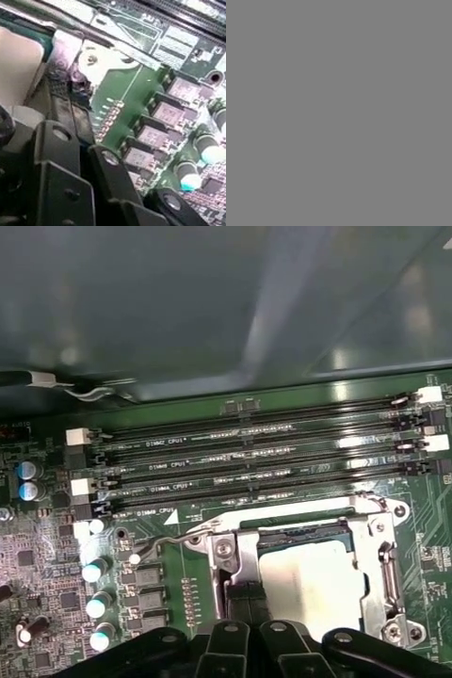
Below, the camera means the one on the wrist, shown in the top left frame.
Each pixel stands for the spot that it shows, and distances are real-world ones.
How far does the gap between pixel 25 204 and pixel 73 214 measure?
0.011 m

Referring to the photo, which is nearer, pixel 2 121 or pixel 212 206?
pixel 2 121

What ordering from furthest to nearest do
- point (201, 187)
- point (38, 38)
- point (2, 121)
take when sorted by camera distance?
point (201, 187) → point (38, 38) → point (2, 121)

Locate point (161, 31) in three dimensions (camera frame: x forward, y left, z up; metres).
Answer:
(0.154, -0.015, 0.027)

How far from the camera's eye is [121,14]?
0.149 m

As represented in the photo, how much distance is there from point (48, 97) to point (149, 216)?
6.1 centimetres

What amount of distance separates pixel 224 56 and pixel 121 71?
0.035 meters

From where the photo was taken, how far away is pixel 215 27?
154 mm

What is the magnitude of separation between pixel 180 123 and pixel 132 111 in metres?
0.018

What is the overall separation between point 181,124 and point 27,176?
0.086m

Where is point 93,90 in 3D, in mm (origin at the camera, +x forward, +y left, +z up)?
(168, 7, 8)

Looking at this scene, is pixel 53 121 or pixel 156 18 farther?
pixel 156 18

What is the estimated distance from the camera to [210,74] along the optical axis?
0.542ft

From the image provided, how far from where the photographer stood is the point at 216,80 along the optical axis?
16.7 centimetres

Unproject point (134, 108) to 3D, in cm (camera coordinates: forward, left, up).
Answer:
(16.8, -0.7, 0.2)

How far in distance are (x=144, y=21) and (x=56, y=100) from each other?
38 mm

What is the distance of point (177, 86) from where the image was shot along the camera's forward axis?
15.9cm

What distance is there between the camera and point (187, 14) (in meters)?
0.151

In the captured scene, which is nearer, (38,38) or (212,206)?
(38,38)

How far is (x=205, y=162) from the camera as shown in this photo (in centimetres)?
17.3

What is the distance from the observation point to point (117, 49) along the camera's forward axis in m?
0.155

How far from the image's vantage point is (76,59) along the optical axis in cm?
15.1

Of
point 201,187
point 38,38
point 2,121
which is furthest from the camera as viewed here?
point 201,187
